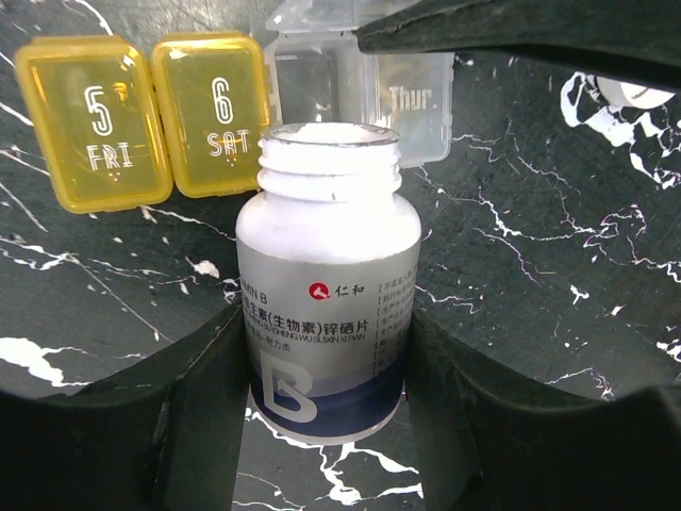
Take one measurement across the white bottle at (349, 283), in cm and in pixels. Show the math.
True size ≈ 4.5 cm
Edge pixels: (242, 283), (414, 283)
Size in pixels = 414 - 242 = 172 px
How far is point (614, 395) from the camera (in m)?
0.26
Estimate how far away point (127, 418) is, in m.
0.06
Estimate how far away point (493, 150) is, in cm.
16.8
